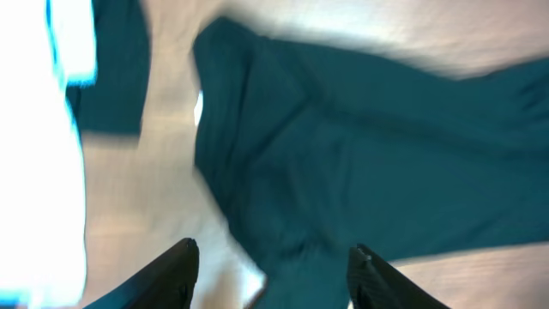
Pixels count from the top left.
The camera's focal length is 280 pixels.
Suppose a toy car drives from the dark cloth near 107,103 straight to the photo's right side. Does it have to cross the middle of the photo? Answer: Yes
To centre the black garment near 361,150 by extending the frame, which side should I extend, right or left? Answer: Right
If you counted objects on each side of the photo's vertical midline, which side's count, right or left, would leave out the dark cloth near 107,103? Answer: Right
